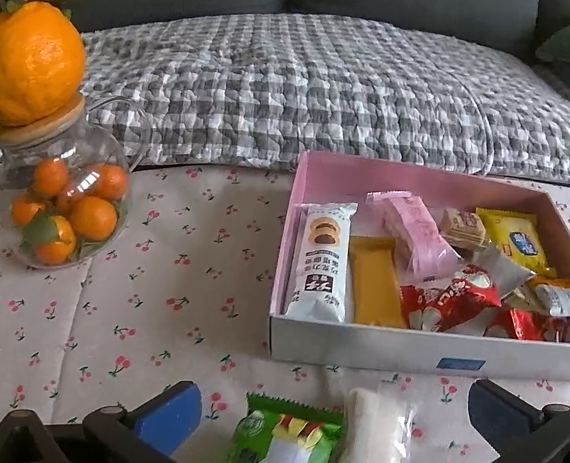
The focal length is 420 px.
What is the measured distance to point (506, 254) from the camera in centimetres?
30.9

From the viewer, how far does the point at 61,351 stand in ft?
0.862

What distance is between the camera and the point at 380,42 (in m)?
0.648

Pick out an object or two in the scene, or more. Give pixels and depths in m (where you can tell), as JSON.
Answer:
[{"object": "checked blanket", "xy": [310, 87], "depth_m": 0.430}, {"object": "green snack packet", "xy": [283, 452], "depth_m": 0.175}, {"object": "pink-lined box", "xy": [422, 357], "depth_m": 0.236}, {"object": "clear-wrapped white snack", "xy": [377, 449]}]

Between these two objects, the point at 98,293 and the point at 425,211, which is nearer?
the point at 98,293

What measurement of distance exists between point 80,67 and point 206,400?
0.261 m

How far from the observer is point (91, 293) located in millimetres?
305

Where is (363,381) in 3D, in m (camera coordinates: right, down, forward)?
(0.049, 0.094, 0.246)

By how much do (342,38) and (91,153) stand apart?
47.1cm

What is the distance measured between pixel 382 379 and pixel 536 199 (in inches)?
9.96

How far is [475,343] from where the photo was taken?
222 mm

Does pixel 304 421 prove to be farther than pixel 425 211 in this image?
No

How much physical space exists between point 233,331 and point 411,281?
5.39 inches

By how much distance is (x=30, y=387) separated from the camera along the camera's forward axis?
0.238 meters

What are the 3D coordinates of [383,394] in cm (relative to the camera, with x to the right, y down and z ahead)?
(6.0, 10.0, 23.7)

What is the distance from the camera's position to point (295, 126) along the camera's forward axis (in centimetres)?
40.7

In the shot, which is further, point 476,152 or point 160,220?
point 476,152

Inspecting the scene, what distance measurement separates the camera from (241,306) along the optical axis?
0.297 metres
